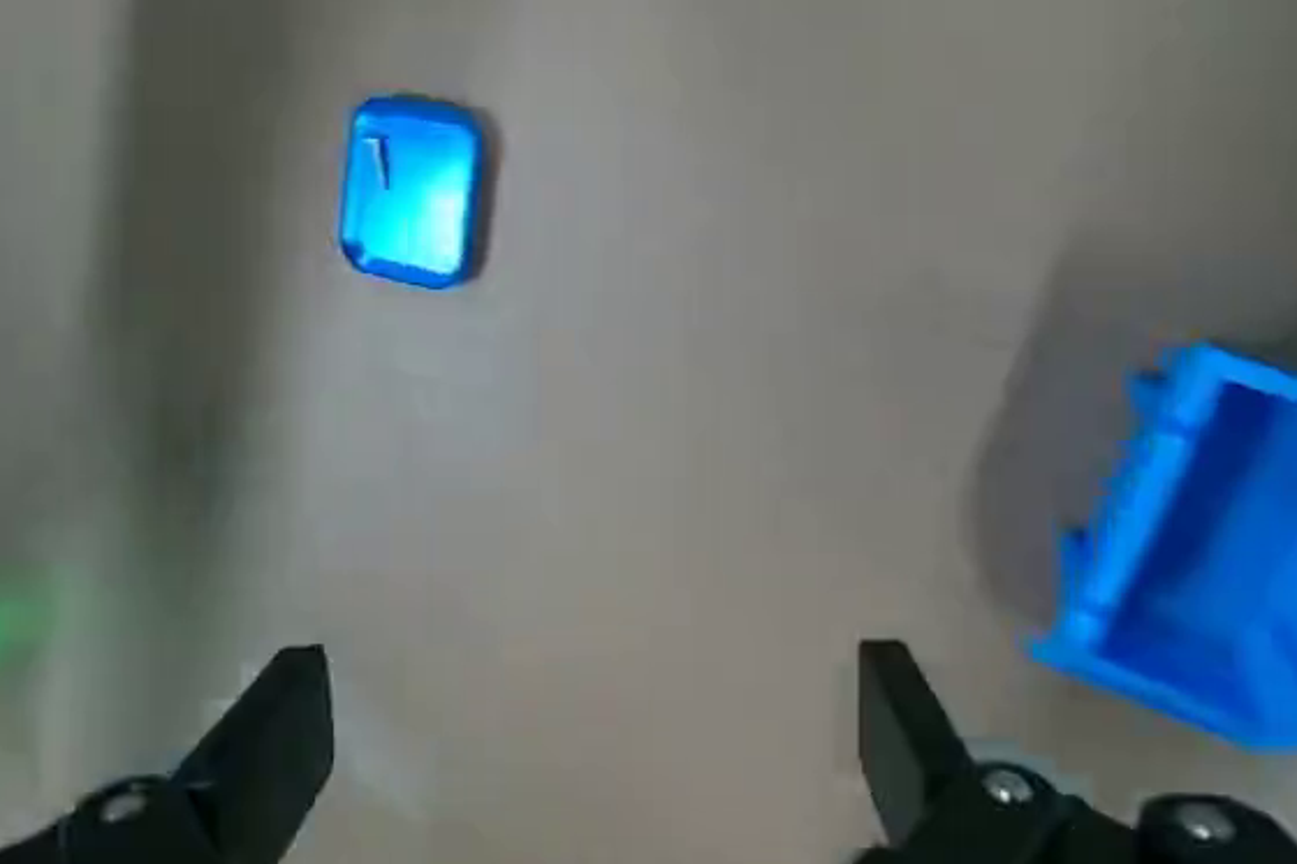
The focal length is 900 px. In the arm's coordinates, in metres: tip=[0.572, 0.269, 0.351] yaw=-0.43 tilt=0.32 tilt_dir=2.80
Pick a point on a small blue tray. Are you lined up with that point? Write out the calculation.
Small blue tray: pixel (1228, 573)
Where the gripper would land: (843, 345)
Offset right in the picture ~ 0.188 m
Offset up in the picture ~ -0.104 m
Picture right, in the arm's axes = (cos(yaw), sin(yaw)) = (cos(-0.43), sin(-0.43)) = (0.909, -0.417)
Picture up, in the arm's axes = (-sin(yaw), cos(yaw)) = (0.417, 0.909)
Move = offset right * picture right + offset up * picture up = 0.188 * (0.909, -0.417) + (-0.104) * (0.417, 0.909) = (0.128, -0.173) m
Target = tip + move = (0.572, 0.269) + (0.128, -0.173) = (0.700, 0.096) m
Length of the move = sqrt(0.128**2 + (-0.173)**2) = 0.215 m
Lined up (within 0.02 m)? 0.215 >= 0.02, so no
